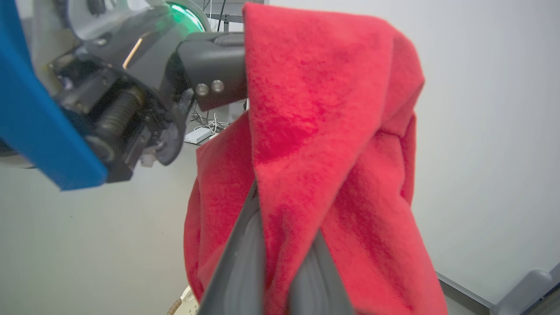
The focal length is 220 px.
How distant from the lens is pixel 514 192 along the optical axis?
0.477 m

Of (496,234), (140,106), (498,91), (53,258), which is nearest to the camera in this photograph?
(140,106)

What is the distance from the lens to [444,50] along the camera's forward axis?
0.490m

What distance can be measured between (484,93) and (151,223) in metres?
1.008

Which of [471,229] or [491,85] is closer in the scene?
[491,85]

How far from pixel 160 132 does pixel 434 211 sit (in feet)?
2.398

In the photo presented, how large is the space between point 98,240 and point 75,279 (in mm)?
124

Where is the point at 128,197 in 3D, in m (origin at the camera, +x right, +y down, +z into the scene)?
(-0.572, 0.160, 0.805)

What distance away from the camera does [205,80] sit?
89 mm

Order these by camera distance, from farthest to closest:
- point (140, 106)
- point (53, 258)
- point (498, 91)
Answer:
point (53, 258) > point (498, 91) > point (140, 106)

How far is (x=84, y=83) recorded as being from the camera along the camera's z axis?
6.5 cm

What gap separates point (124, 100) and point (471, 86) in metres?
0.658

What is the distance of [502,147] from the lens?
1.546ft

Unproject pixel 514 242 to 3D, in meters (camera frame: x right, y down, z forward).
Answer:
(0.593, 0.219, 0.499)

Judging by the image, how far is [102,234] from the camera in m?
0.655

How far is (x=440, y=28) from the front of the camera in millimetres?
481

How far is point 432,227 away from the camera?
0.615 metres

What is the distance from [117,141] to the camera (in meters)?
0.073

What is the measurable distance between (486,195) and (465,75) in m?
0.300

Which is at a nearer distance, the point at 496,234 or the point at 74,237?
the point at 496,234

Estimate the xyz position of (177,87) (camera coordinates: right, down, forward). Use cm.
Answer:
(-4.2, -2.8, 8.8)

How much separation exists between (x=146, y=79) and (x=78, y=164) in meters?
0.036

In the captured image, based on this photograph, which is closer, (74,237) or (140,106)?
(140,106)
